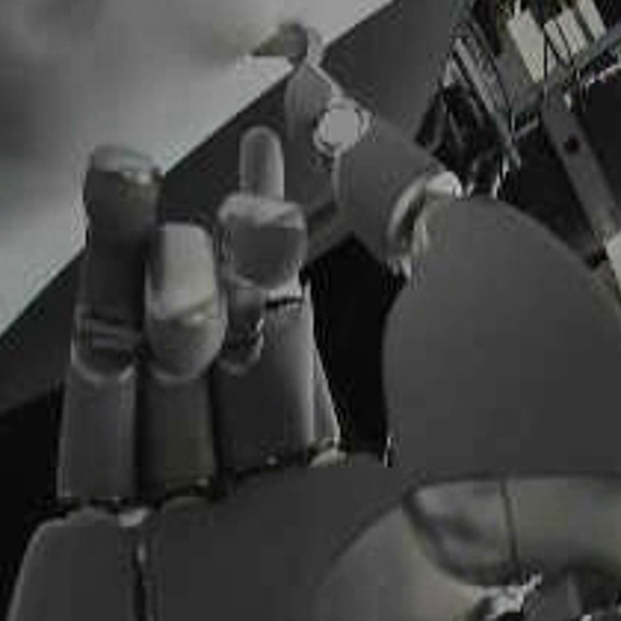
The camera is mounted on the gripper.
Checking: how far is pixel (7,175) from my camera right now in centimetres? Digits only.
Answer: 9.4
Checking: how far is pixel (28,57) from my camera right now in centimetres? Digits only.
Answer: 6.7
depth check: pixel (255,39) beyond pixel (39,149)?
Answer: yes
Compute the depth of pixel (149,4) in camera coordinates. Answer in centimetres. Digits only.
Answer: 7.8
How far are pixel (28,57) and pixel (39,149) from each other in centimetres? Digits only.
Answer: 3.3
Is pixel (533,134) or pixel (75,167) the nearer one?
Answer: pixel (75,167)
Pixel (7,175) from pixel (255,39), distance in centimetres? Digits only.
Answer: 8.6
